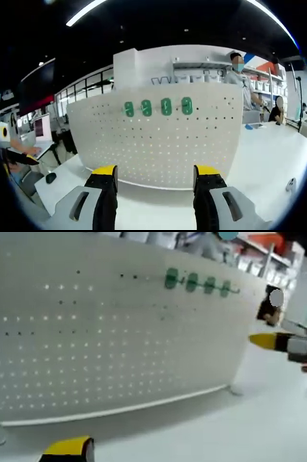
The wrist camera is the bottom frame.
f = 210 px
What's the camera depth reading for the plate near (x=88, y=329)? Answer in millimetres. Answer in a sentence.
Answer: The scene depth at the plate near (x=88, y=329) is 361 millimeters.
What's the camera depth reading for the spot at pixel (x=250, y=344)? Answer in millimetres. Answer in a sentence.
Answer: The scene depth at the spot at pixel (x=250, y=344) is 1109 millimeters.
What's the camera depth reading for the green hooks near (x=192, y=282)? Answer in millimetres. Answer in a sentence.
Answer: The scene depth at the green hooks near (x=192, y=282) is 413 millimeters.
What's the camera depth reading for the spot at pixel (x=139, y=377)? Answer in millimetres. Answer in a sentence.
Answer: The scene depth at the spot at pixel (x=139, y=377) is 463 millimeters.
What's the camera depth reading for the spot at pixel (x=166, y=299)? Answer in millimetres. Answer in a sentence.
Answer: The scene depth at the spot at pixel (x=166, y=299) is 404 millimeters.
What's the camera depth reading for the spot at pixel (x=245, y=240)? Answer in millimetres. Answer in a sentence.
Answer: The scene depth at the spot at pixel (x=245, y=240) is 2807 millimeters.
